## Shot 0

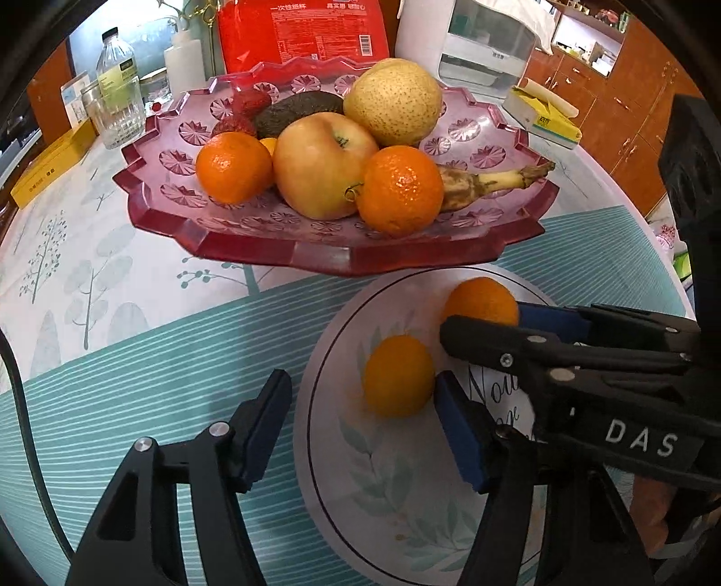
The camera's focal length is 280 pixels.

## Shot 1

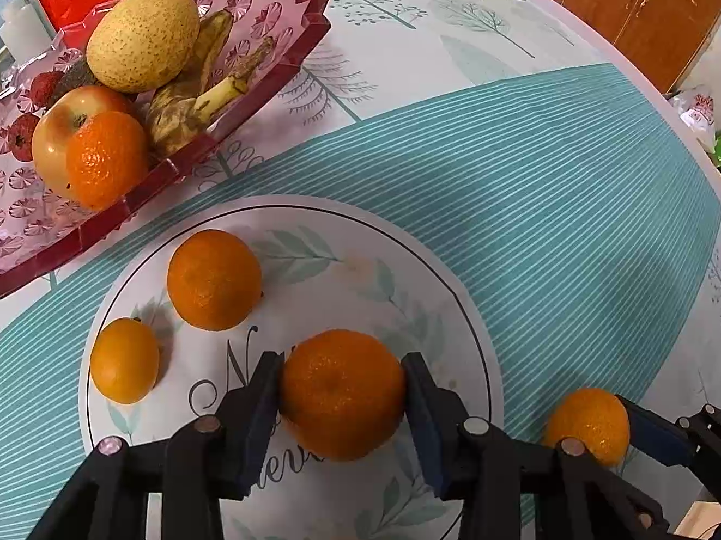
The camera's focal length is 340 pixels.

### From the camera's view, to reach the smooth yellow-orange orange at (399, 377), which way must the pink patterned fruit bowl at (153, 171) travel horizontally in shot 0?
right

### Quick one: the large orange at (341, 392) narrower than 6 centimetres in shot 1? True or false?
True

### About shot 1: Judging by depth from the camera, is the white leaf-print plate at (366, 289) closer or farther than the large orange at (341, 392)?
farther

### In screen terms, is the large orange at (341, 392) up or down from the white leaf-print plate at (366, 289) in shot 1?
down

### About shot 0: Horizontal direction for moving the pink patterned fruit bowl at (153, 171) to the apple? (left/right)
right

